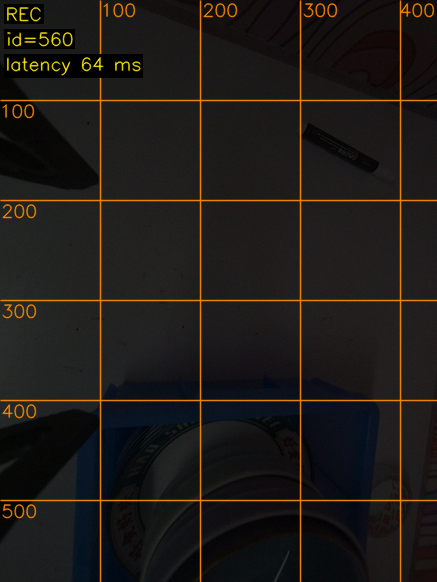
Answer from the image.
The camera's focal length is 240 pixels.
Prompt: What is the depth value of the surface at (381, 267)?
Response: That's 34.9 cm.

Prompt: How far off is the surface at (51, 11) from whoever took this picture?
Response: Its depth is about 24.9 cm.

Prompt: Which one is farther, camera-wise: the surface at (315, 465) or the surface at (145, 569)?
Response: The surface at (315, 465) is farther.

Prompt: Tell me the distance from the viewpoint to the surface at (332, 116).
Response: About 32.5 cm.

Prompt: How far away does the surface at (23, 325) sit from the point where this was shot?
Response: Approximately 24.2 cm.

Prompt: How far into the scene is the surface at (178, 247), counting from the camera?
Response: Estimated at 27.9 cm.

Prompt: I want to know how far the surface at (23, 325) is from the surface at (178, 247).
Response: roughly 16.5 cm

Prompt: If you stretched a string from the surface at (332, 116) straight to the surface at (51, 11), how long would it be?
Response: Just about 30.1 cm.

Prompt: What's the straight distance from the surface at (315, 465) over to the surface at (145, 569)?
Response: It's about 19.5 cm.

